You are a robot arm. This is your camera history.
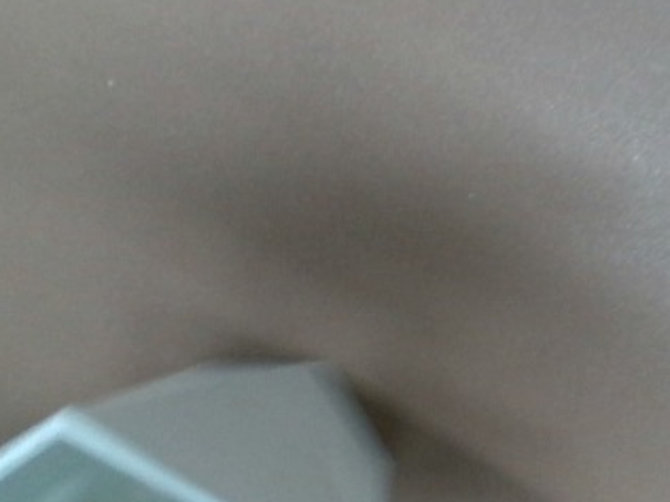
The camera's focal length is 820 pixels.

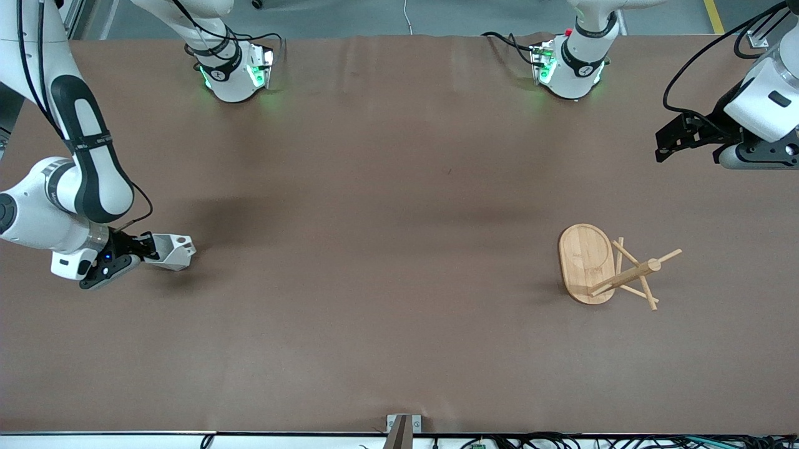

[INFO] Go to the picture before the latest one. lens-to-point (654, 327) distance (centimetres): 18.9
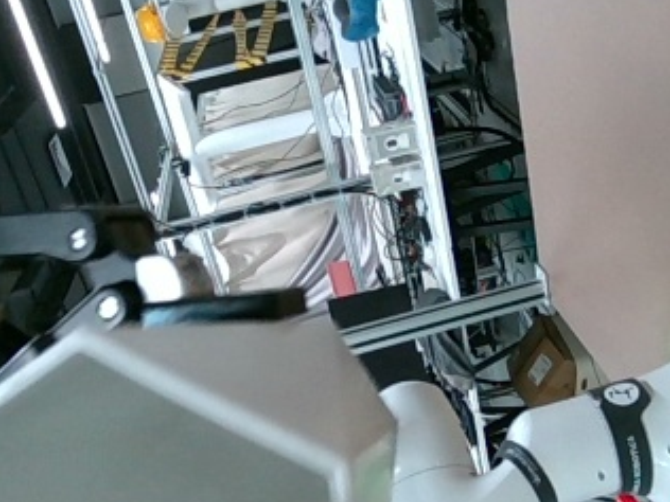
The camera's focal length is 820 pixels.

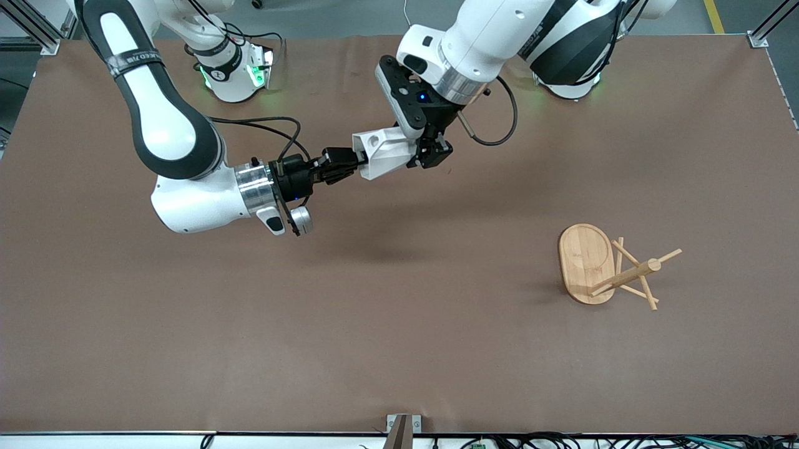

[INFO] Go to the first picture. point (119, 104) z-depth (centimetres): 22.0
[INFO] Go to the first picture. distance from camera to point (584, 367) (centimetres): 19.4
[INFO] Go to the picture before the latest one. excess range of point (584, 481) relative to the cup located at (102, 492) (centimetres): 73.7
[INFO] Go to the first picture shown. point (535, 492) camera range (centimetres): 20.0
